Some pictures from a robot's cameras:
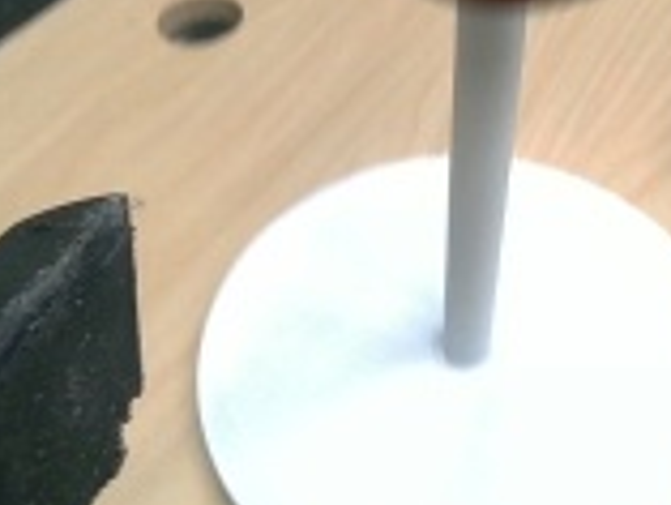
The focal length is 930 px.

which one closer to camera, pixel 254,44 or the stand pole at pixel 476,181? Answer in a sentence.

The nearer to the camera, of pixel 254,44 and the stand pole at pixel 476,181, is the stand pole at pixel 476,181.

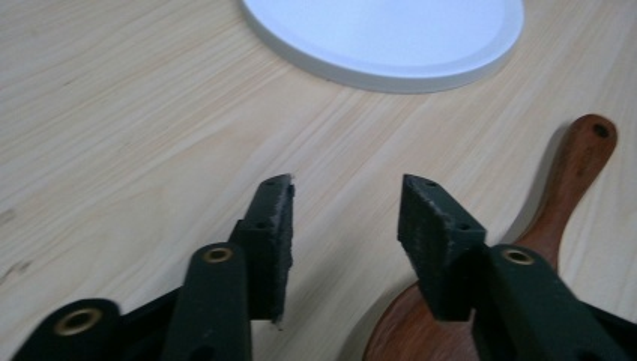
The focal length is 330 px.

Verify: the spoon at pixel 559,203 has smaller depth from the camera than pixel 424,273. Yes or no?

No

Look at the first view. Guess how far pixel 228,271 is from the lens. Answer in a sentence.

Seen from the camera, pixel 228,271 lies at a depth of 41.4 centimetres.

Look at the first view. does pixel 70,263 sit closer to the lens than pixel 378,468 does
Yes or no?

Yes

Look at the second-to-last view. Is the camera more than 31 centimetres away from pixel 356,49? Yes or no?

Yes

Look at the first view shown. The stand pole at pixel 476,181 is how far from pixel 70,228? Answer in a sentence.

distance from pixel 70,228 to the stand pole at pixel 476,181 is roughly 20.9 centimetres

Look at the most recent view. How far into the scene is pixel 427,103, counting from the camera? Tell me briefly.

The z-distance from the camera to pixel 427,103 is 19.5 centimetres.

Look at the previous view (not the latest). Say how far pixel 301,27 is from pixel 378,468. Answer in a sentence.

The direct distance between pixel 301,27 and pixel 378,468 works out to 28.1 centimetres.

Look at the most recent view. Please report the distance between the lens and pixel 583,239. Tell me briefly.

The distance between the lens and pixel 583,239 is 15.9 centimetres.

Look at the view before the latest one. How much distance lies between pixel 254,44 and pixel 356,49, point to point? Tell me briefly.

The distance of pixel 254,44 from pixel 356,49 is about 5.8 centimetres.

